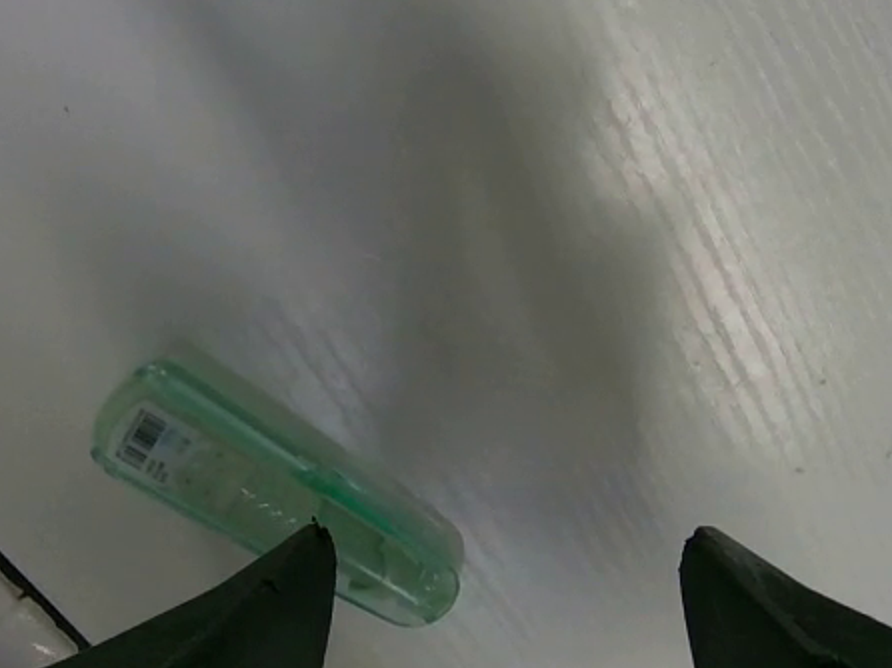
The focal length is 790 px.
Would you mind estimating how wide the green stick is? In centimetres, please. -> 3.0 cm
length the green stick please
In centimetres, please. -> 8.3 cm
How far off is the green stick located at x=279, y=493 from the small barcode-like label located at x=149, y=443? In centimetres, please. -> 2.8 cm
